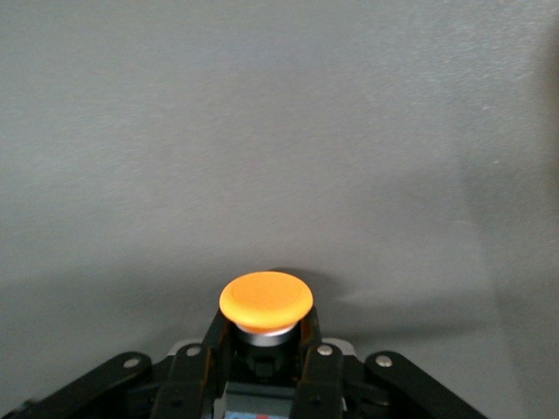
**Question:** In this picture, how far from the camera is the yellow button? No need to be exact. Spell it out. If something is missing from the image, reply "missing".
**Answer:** thirteen centimetres

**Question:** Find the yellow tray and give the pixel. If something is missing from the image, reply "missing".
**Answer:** missing

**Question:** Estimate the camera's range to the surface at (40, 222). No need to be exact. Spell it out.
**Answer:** eighteen centimetres

